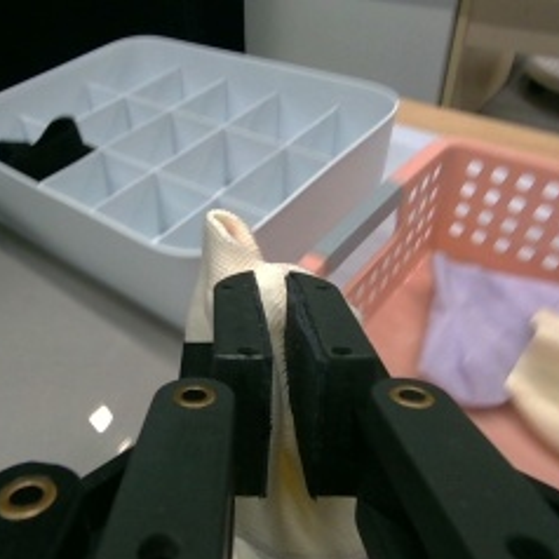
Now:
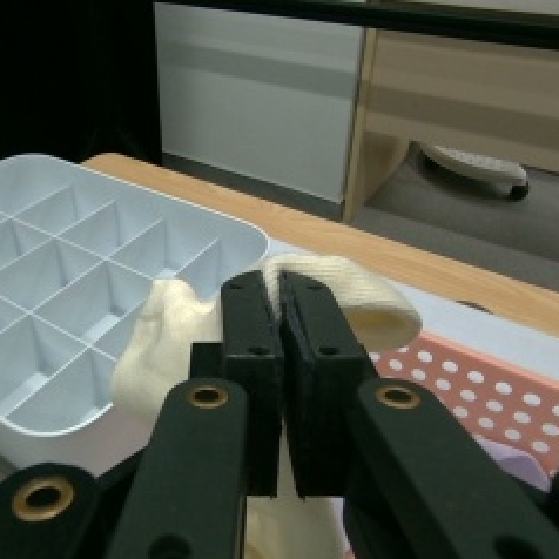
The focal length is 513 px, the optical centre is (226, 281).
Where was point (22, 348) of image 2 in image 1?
[146, 205]
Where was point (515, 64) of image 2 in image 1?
out of view
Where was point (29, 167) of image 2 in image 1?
[138, 51]
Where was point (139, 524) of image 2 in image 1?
on the gripper
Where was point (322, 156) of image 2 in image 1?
[416, 75]
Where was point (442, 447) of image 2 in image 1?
on the gripper
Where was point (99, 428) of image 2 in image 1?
hidden
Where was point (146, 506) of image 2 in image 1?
on the gripper
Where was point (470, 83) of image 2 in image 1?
out of view
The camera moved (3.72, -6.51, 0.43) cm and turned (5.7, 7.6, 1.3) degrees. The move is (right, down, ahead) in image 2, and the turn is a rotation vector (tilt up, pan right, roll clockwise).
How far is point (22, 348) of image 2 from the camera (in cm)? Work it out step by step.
In image 1: (146, 205)
Lens distortion: small
Corrected for the turn = (146, 205) rotated by (-5.7, -7.6, -1.3) degrees = (74, 258)
Parallax in y = 258 − 348 = -90 px
Pixels from centre = 258 − 281 = -23 px
Depth = (focal length × move down − pixels from centre × move ahead) / parallax = (513 × (-6.51) − (-23) × 0.43) / (-90) = (-3339.63 − (-9.89)) / (-90) = -3329.74 / (-90) = 37.0 cm
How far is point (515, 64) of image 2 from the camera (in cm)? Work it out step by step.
In image 1: out of view, so can't triangulate
Depth by eye ≈ 123.6 cm
